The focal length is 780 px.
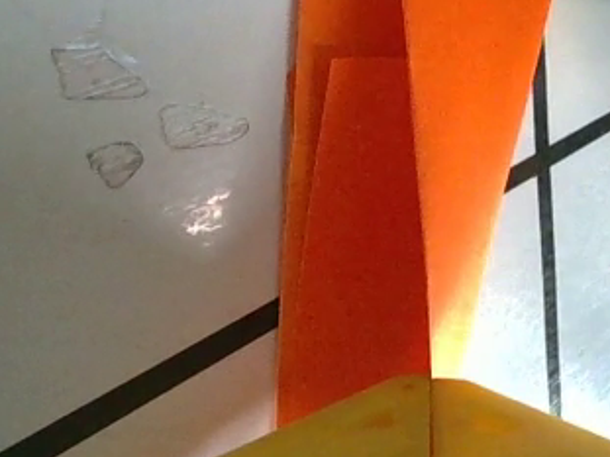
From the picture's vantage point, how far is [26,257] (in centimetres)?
8.1

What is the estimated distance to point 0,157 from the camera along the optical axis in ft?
0.253

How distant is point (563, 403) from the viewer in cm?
15.8

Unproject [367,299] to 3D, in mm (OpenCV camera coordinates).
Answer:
(9, 10, 110)

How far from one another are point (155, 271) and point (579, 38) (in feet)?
0.280

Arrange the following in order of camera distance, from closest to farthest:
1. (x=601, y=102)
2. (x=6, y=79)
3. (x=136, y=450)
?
1. (x=6, y=79)
2. (x=136, y=450)
3. (x=601, y=102)

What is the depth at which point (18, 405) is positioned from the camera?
0.280 feet

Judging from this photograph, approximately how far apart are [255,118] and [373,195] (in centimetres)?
2.2

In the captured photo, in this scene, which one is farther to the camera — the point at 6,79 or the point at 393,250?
the point at 393,250

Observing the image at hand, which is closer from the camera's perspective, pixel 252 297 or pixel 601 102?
pixel 252 297

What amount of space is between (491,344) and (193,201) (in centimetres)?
6.8

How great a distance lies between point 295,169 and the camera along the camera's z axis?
98 mm

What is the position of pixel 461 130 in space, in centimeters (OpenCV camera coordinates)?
(2.4, -1.5, 11.4)

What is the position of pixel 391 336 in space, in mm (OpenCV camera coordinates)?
(13, 15, 114)

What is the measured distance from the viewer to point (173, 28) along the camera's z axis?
8.4cm

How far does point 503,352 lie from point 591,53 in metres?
0.057

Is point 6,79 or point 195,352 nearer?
point 6,79

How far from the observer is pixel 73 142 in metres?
0.081

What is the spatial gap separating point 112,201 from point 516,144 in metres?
0.068

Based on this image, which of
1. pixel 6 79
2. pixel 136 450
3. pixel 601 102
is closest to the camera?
pixel 6 79

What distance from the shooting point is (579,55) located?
0.433 feet

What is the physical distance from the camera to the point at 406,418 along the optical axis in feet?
0.267
